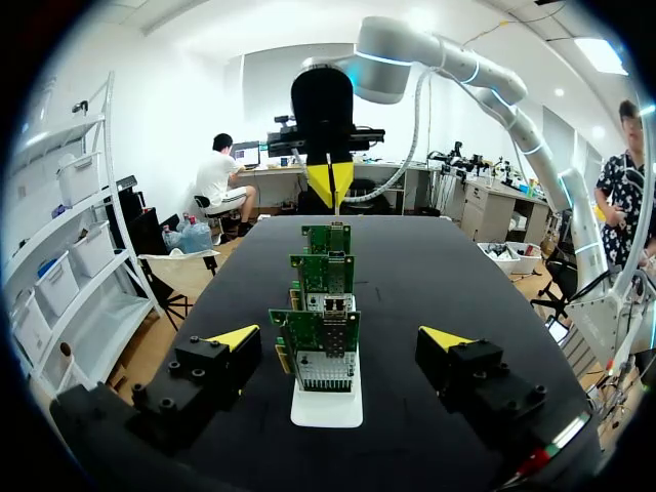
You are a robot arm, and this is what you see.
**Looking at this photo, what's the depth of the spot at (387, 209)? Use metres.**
Roughly 2.75 m

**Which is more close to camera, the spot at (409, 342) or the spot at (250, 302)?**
The spot at (409, 342)

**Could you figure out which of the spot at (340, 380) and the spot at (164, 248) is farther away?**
The spot at (164, 248)

